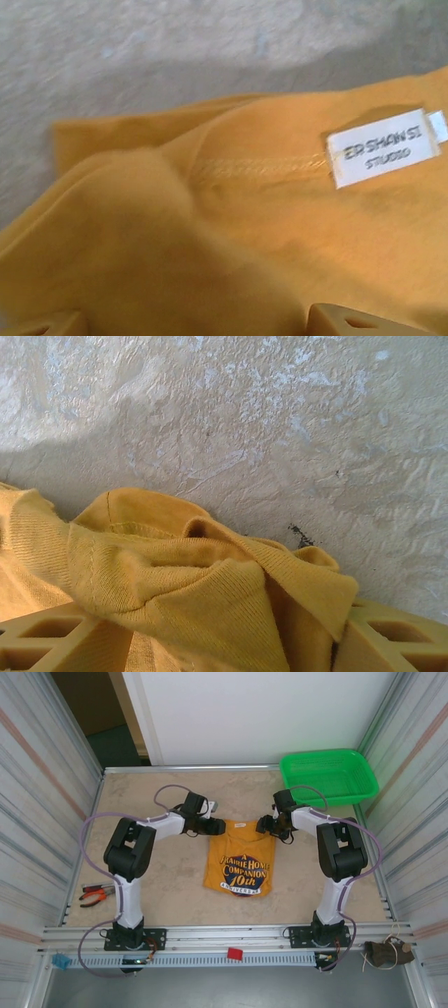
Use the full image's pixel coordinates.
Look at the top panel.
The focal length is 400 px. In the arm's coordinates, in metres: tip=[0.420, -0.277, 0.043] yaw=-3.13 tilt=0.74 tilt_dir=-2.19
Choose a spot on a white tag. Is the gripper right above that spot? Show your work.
White tag: at (378, 148)
Spot straight below the gripper: (193, 323)
Gap right in the picture ≈ 0.066 m
Gap up in the picture ≈ 0.049 m
Picture right, in the arm's axes = (cos(yaw), sin(yaw)) = (cos(-3.13), sin(-3.13)) = (-1.000, -0.012)
Picture up, in the arm's axes = (-sin(yaw), cos(yaw)) = (0.012, -1.000)
Move = gap right × picture right + gap up × picture up = 0.066 × (-1.000, -0.012) + 0.049 × (0.012, -1.000) = (-0.065, -0.050) m
New position = tip + move = (0.420, -0.277) + (-0.065, -0.050) = (0.355, -0.327) m
Distance to move = √((-0.065)² + (-0.050)²) = 0.082 m
Lined up (within 0.02 m)? 0.082 ≥ 0.02, so no
